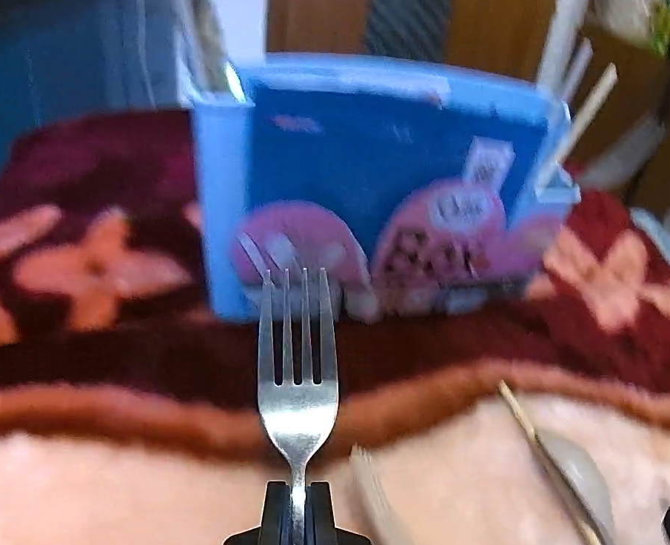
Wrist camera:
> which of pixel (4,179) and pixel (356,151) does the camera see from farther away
pixel (4,179)
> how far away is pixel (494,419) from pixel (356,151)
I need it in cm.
12.3 cm
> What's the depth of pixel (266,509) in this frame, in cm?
9.6 cm
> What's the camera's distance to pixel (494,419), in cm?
18.1 cm
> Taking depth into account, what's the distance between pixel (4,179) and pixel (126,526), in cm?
33.2 cm
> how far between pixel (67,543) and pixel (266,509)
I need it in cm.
8.7 cm
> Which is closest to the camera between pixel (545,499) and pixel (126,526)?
pixel (126,526)
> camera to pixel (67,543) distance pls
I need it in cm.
11.7 cm
